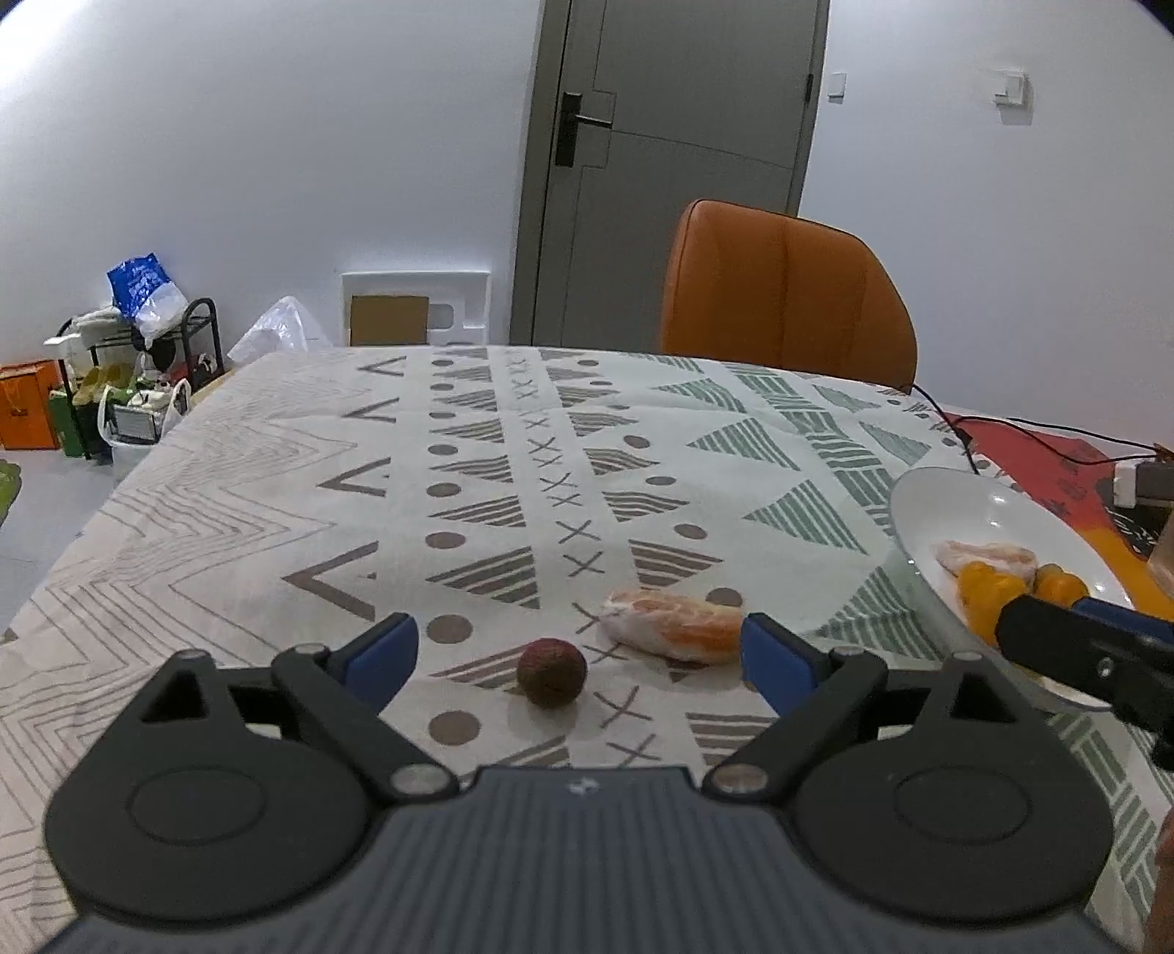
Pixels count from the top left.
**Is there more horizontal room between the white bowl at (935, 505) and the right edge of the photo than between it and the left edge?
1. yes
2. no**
2

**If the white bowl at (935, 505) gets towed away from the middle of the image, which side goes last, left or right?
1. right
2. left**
2

